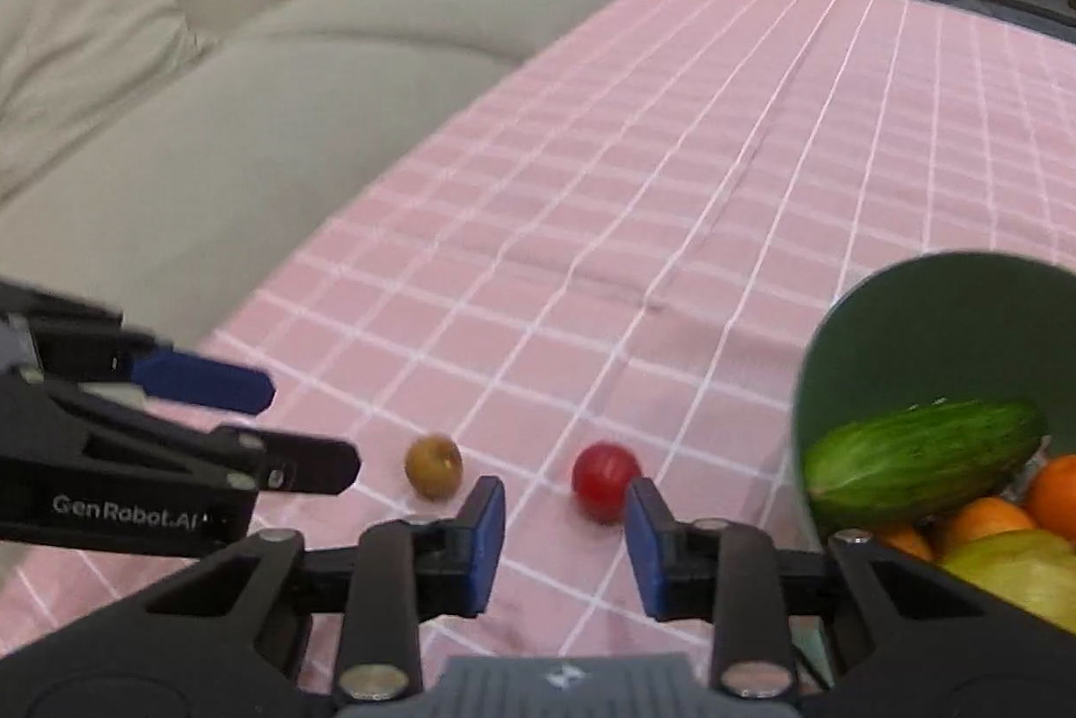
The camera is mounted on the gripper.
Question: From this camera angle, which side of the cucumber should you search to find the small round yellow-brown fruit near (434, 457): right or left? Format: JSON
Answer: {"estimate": "left"}

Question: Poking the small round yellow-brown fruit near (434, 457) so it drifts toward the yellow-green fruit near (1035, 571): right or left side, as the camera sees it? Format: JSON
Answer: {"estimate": "left"}

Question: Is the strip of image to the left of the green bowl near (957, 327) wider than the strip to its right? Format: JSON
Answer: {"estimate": "yes"}

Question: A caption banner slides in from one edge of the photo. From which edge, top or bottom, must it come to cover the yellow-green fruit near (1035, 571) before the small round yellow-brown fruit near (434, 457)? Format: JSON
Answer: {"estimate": "bottom"}

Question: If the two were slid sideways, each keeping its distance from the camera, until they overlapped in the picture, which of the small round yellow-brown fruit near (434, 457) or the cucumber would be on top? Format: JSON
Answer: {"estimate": "the cucumber"}

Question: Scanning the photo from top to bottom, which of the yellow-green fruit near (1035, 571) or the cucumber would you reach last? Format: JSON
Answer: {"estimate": "the yellow-green fruit"}

